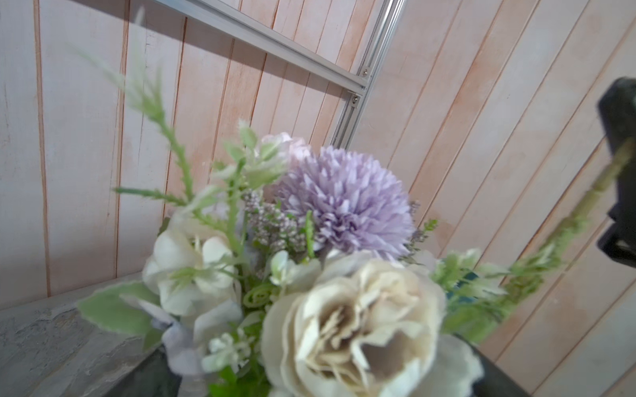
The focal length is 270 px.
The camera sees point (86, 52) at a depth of 29.0 centimetres.
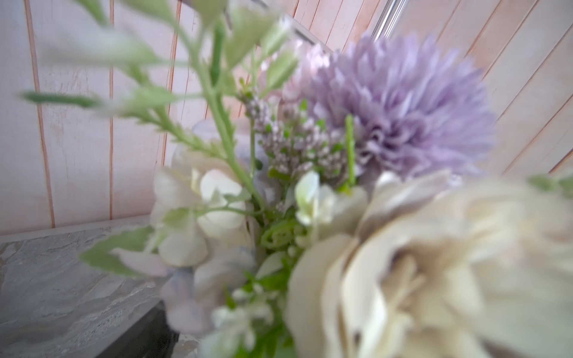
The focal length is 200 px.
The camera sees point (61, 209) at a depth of 31.2 centimetres.
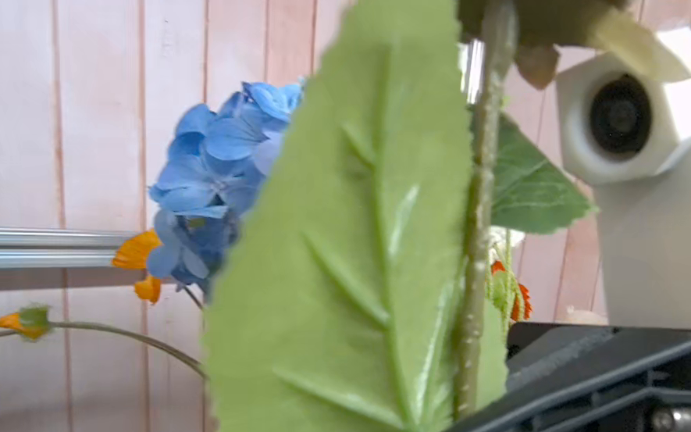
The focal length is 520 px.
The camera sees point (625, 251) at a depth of 15.0 centimetres.
